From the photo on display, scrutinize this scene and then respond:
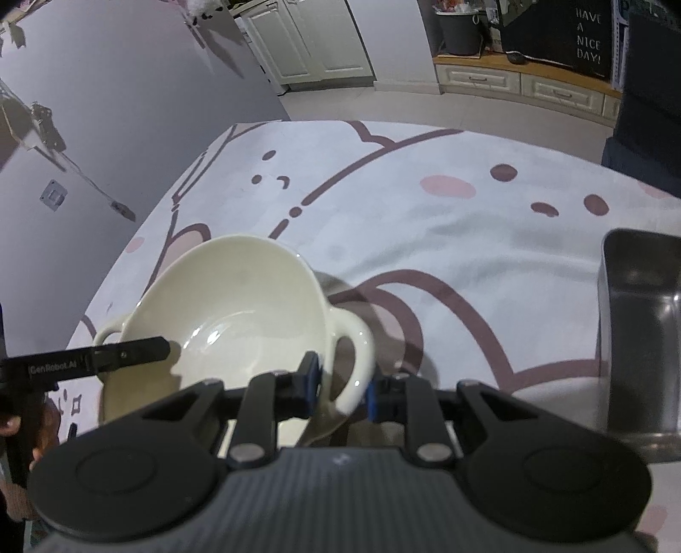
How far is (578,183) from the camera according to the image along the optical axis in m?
0.206

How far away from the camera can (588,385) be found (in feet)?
0.467

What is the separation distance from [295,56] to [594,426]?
2.574 meters

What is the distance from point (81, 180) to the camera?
498 mm

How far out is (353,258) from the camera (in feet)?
0.810

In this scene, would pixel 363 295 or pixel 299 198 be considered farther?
pixel 299 198

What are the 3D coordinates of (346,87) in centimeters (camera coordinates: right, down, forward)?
(3.8, -148.5, 199.0)

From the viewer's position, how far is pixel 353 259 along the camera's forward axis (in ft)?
0.807

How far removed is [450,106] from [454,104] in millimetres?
29

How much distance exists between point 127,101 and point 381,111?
1505 mm

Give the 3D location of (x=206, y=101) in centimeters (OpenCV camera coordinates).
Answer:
(-36.0, -50.3, 68.1)

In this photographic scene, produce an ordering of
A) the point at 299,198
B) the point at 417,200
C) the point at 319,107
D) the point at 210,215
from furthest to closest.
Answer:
the point at 319,107
the point at 210,215
the point at 299,198
the point at 417,200

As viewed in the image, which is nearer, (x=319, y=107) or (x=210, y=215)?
(x=210, y=215)

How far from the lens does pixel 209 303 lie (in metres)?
0.197

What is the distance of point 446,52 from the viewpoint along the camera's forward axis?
1.370 m

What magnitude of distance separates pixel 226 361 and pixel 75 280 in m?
0.669

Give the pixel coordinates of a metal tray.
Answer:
(639, 323)

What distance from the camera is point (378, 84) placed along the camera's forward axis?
1772 mm
